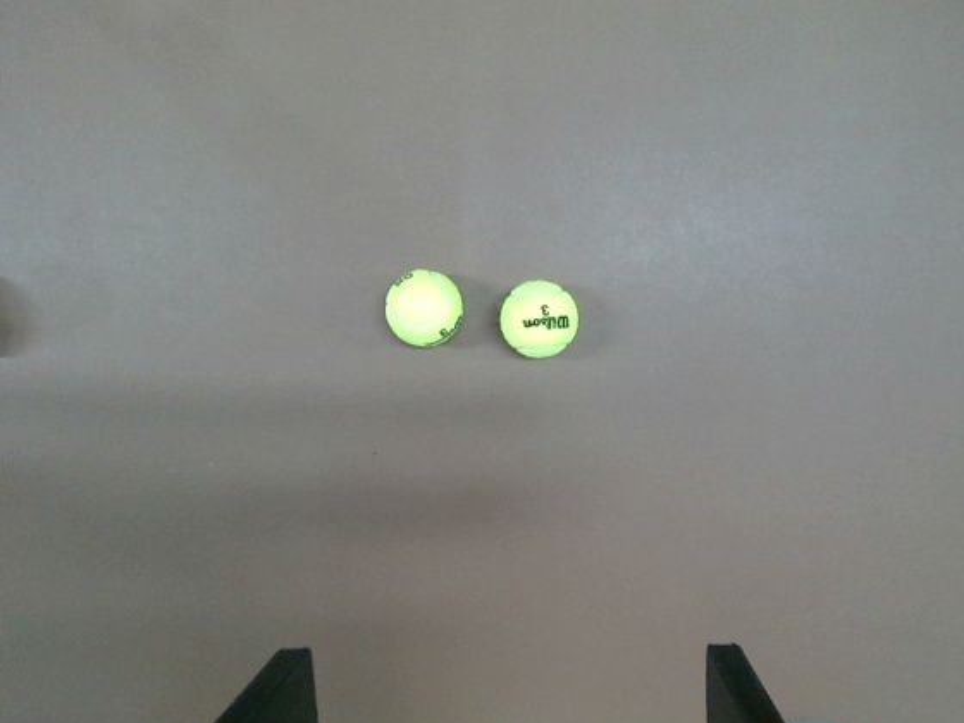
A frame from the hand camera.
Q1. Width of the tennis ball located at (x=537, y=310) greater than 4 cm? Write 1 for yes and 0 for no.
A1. 1

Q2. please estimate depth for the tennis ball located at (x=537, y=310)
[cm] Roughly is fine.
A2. 56 cm.

